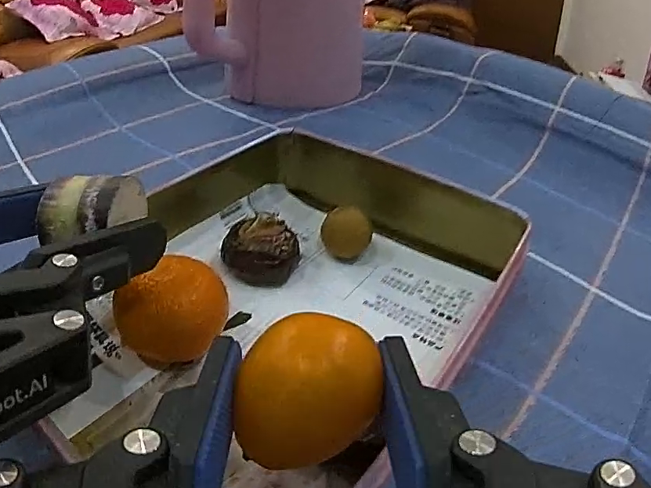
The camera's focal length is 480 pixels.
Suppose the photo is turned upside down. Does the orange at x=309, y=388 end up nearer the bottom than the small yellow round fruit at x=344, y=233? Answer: No.
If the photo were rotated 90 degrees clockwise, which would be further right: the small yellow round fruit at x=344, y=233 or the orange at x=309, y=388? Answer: The small yellow round fruit.
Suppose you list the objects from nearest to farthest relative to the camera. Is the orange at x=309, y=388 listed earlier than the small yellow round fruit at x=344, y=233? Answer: Yes.
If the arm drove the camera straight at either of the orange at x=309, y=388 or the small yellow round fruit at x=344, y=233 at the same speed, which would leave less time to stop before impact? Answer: The orange.
